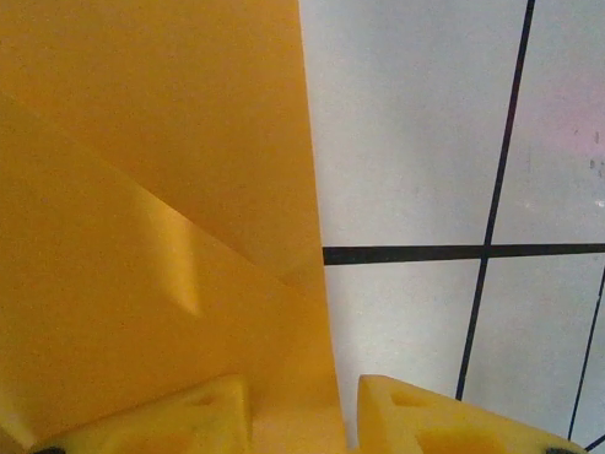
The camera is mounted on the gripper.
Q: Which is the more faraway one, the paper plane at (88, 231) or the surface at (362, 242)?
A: The surface at (362, 242)
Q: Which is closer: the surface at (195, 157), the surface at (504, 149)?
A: The surface at (195, 157)
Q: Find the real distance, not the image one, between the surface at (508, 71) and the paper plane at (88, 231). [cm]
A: 11.6 centimetres
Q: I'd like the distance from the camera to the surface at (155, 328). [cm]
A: 7.6 centimetres
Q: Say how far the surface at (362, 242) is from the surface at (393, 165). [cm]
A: 1.9 centimetres
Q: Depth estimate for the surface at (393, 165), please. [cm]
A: 11.0 centimetres
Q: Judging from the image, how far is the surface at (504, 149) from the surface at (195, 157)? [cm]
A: 9.8 centimetres
